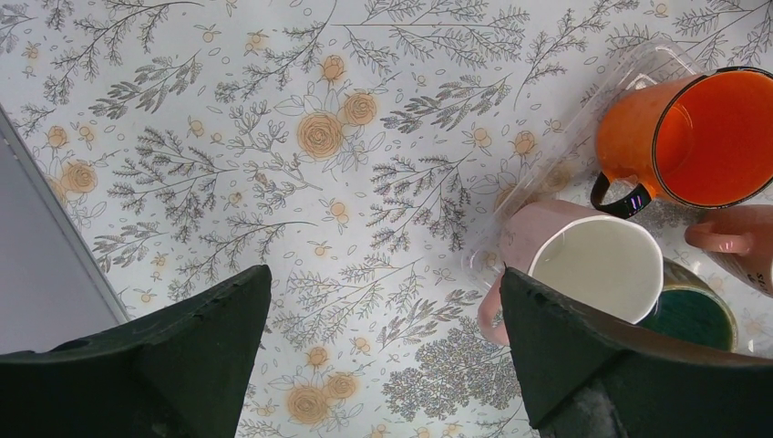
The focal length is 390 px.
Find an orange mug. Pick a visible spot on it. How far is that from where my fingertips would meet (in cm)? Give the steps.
Where the fingertips would meet: at (382, 272), depth ≈ 14.9 cm
Orange mug: at (685, 132), depth ≈ 31.6 cm
Ahead = object depth - fingertip depth = 31.6 - 14.9 = 16.7 cm
Right of the fingertips ≈ 24.5 cm
Down from the fingertips ≈ -9.2 cm
Total distance = sqrt(ahead^2 + right^2 + down^2) = sqrt(16.7^2 + 24.5^2 + (-9.2)^2) = 31.0 cm
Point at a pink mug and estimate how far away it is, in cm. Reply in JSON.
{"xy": [731, 234], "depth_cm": 27.5}
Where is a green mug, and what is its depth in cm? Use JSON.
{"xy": [691, 317], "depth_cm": 30.1}
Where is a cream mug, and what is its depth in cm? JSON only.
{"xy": [589, 253], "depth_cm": 29.7}
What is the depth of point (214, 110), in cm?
33.5
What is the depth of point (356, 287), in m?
0.365
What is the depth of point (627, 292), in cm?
25.5
